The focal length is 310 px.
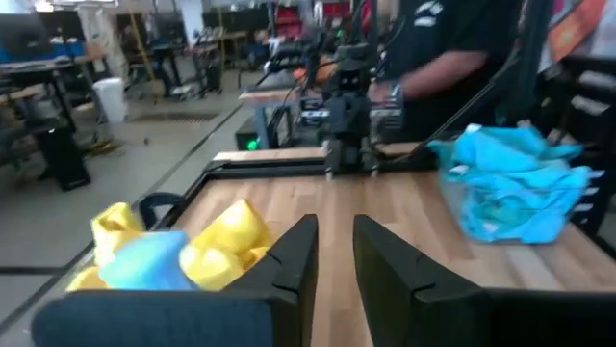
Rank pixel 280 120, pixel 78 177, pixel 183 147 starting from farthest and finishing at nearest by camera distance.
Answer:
pixel 183 147, pixel 78 177, pixel 280 120

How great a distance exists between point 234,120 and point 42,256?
9.905 feet

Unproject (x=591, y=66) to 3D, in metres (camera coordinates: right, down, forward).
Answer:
(0.683, -0.265, 0.748)

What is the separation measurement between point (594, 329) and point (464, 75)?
2.981 feet

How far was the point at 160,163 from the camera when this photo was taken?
3428 millimetres

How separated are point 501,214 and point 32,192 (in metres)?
3.925

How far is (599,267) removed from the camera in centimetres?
43.5

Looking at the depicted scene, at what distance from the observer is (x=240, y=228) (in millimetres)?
389

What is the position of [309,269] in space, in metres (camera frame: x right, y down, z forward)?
(0.000, 0.021, 0.070)

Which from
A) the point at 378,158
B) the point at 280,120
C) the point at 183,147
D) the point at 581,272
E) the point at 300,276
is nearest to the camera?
the point at 300,276

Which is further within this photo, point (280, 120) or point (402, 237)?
point (280, 120)

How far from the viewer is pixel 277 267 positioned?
0.223 ft

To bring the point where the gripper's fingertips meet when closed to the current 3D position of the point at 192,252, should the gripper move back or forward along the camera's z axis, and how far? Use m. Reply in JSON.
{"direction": "forward", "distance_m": 0.242}

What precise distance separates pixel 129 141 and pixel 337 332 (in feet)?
15.086

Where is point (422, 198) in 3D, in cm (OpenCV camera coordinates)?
(23.1, 4.5, 64.1)

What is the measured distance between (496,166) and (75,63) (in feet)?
18.192

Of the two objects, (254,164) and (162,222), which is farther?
(254,164)

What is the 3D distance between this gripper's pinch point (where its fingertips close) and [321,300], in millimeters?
355

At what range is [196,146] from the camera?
3.820 m

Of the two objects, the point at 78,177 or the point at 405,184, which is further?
the point at 78,177

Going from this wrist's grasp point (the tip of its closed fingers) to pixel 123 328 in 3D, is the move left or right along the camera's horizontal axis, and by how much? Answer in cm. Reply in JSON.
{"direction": "left", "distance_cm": 3.2}

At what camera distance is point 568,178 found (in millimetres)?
437

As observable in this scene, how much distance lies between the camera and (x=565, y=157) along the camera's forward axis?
48.6 centimetres

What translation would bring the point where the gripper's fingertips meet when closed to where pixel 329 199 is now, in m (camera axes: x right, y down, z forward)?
(0.032, 0.030, 0.560)

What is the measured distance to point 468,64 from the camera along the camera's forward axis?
0.795 meters

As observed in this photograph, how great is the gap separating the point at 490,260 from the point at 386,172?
334mm

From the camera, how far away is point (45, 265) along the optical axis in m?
1.986
